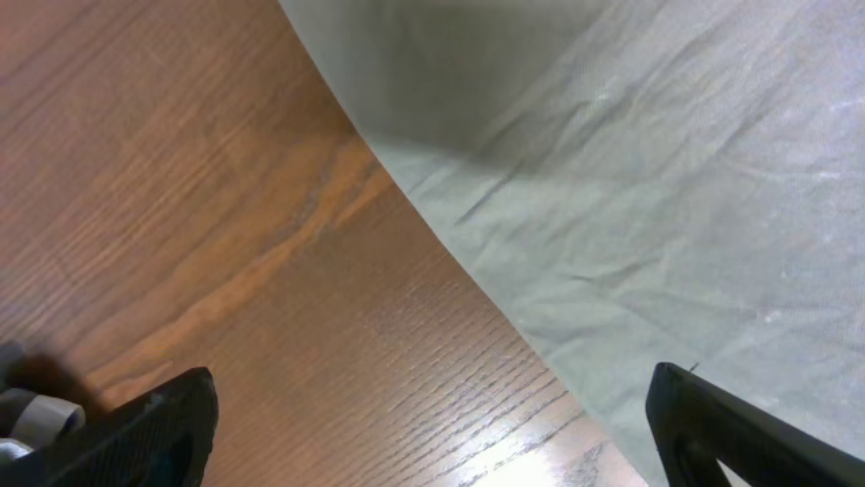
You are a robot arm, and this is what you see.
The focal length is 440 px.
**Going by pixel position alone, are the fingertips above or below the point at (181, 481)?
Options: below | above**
above

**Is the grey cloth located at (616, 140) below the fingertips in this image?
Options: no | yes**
no

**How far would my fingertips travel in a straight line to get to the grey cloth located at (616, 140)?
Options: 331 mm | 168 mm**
168 mm

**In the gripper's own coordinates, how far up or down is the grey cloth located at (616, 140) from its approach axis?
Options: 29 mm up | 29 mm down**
29 mm up

